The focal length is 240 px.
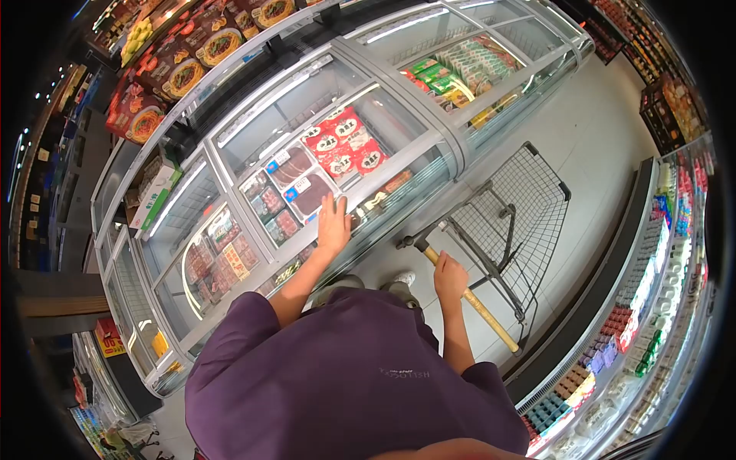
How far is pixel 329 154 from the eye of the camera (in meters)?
1.079

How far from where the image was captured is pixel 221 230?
103.1 centimetres

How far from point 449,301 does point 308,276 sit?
0.340 metres

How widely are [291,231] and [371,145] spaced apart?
554mm

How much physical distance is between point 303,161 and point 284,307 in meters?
0.759

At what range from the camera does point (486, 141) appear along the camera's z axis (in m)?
0.812

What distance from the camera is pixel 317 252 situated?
54.7 centimetres

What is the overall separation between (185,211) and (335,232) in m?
0.911

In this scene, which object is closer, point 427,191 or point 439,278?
point 439,278

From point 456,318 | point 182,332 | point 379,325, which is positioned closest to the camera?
point 379,325

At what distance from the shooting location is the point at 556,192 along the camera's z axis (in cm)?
89.8

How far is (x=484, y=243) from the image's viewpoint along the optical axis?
1.096 m

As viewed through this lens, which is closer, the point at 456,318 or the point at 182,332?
the point at 456,318

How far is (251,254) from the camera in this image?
0.989 meters

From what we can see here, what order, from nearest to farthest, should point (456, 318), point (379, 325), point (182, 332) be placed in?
point (379, 325), point (456, 318), point (182, 332)

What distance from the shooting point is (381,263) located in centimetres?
149.4

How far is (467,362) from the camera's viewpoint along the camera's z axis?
0.438 m

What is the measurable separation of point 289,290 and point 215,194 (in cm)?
88.5

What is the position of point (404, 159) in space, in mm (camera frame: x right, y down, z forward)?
(121, -216, 733)

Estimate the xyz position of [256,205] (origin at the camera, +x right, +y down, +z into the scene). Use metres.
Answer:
(-0.510, -0.097, 1.003)

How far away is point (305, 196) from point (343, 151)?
0.923 feet

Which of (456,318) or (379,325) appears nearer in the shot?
(379,325)

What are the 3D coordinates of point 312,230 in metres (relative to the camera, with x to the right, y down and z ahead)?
(-0.174, 0.015, 0.735)
